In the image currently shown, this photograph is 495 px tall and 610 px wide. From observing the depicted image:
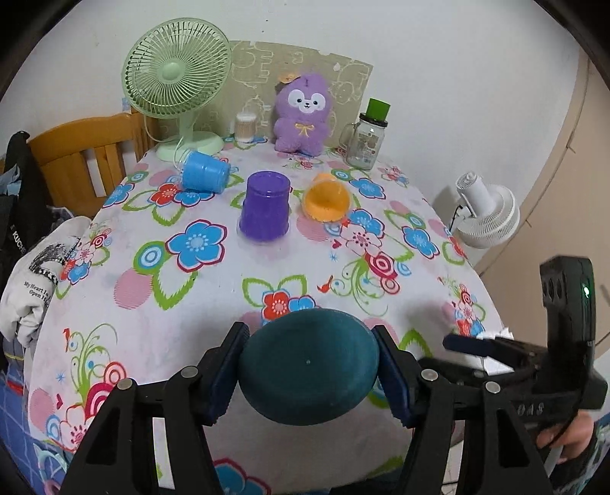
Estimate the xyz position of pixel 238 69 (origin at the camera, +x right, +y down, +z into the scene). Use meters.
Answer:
(-0.175, -0.499, 0.422)

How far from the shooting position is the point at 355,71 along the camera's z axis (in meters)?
0.46

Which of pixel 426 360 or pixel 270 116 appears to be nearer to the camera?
pixel 426 360

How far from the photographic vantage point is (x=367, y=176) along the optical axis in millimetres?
537

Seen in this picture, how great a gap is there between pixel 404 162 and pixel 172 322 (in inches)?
31.52

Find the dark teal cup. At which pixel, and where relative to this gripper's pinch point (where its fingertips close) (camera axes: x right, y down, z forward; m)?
(308, 368), offset (0.001, 0.006, -0.045)

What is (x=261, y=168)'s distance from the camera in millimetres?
455

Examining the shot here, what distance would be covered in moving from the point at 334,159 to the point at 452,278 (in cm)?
41.3

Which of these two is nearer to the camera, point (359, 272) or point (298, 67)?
point (359, 272)

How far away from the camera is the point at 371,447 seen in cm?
16.6

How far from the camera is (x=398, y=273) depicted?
32.7 centimetres

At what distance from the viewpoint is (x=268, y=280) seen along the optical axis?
27.5cm

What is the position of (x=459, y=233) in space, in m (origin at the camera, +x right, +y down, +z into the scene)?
(0.578, -0.120, 0.744)

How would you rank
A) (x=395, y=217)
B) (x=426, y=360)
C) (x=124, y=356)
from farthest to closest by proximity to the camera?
(x=395, y=217), (x=124, y=356), (x=426, y=360)

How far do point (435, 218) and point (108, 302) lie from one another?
620 millimetres

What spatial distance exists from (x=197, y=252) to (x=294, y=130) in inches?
15.24

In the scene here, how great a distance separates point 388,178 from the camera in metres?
0.56

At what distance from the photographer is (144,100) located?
274 mm
